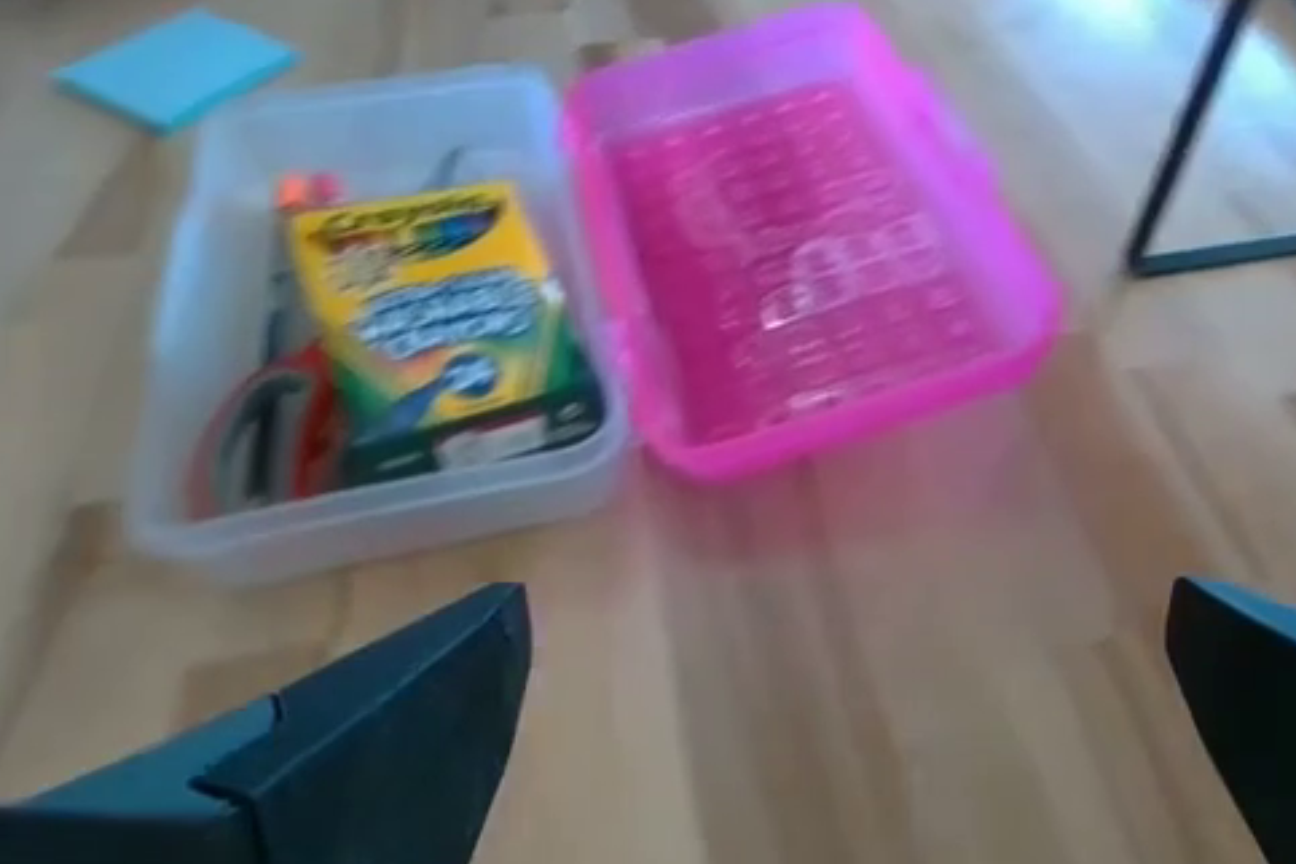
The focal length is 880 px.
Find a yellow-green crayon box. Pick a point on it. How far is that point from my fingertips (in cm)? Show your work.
Where the fingertips would meet: pixel (860, 617), depth ≈ 10.9 cm
Yellow-green crayon box: pixel (425, 272), depth ≈ 26.9 cm
Forward = object depth - fingertip depth = 26.9 - 10.9 = 16.0 cm
Right of the fingertips ≈ -11.9 cm
Down from the fingertips ≈ -7.9 cm
Total distance = sqrt(forward^2 + right^2 + down^2) = sqrt(16.0^2 + (-11.9)^2 + (-7.9)^2) = 21.4 cm
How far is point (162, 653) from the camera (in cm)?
24.0
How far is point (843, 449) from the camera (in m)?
0.29
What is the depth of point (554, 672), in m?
0.24
